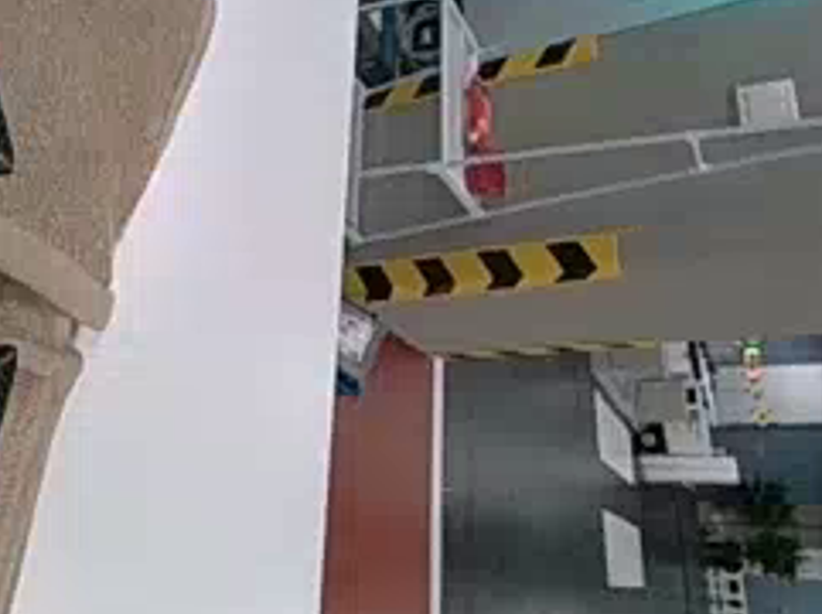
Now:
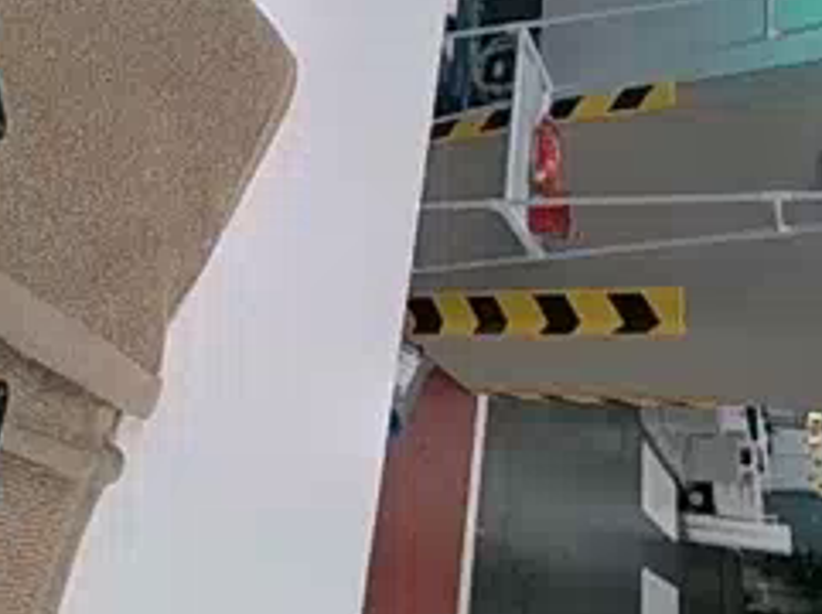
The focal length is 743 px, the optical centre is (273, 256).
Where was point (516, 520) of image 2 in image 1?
[480, 475]
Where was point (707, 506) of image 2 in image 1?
[659, 446]
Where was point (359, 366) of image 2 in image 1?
[303, 293]
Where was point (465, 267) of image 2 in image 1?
[409, 232]
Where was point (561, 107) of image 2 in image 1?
[488, 68]
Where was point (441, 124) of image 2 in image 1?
[377, 94]
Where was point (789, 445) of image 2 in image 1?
[730, 381]
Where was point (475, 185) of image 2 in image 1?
[413, 150]
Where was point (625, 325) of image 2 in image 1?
[566, 274]
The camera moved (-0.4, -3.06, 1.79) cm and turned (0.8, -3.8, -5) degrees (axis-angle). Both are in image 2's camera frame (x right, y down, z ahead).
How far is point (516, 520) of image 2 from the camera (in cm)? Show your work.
In image 1: (480, 475)
Lens distortion: small
With the camera's turn undone = (480, 475) rotated by (-0.8, 3.8, 5) degrees = (514, 511)
Shift in y = 511 − 520 = -9 px, too small to triangulate
Depth by eye ≈ 320.6 cm
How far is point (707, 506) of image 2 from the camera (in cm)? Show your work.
In image 1: (659, 446)
Lens distortion: small
With the camera's turn undone = (659, 446) rotated by (-0.8, 3.8, 5) degrees = (706, 501)
Shift in y = 501 − 506 = -5 px, too small to triangulate
Depth by eye ≈ 766.9 cm
